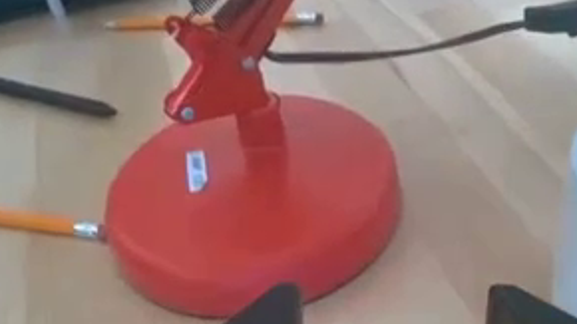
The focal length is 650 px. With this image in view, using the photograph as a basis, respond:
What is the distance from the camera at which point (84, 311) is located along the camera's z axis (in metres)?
0.304

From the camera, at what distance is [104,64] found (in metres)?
0.515

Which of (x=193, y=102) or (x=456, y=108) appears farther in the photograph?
(x=456, y=108)

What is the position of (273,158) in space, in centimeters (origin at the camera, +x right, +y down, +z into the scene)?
(-0.7, -0.2, 32.9)

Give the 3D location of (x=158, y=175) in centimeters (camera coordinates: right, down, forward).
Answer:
(-6.5, 0.8, 33.7)

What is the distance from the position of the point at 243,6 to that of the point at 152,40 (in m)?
0.252

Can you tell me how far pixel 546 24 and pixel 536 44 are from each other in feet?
0.219

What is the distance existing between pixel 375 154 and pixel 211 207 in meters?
0.083

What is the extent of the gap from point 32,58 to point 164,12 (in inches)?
4.41

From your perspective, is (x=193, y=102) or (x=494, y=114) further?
(x=494, y=114)

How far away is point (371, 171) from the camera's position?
31.0 cm

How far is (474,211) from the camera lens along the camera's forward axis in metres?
0.311

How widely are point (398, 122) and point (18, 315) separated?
0.226 m

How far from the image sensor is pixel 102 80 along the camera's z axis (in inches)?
19.42

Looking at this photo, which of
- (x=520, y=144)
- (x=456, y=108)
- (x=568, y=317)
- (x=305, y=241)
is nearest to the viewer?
(x=568, y=317)

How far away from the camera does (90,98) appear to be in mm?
457

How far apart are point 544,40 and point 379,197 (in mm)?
214

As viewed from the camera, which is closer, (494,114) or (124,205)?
(124,205)

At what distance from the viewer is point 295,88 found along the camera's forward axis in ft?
1.434

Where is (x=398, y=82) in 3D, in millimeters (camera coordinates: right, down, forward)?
(72, -51, 423)

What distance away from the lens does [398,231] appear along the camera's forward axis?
0.310m

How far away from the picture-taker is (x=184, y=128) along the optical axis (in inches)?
14.51

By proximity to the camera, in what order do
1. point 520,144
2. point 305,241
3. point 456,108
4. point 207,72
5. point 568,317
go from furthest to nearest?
point 456,108 > point 520,144 > point 207,72 > point 305,241 > point 568,317
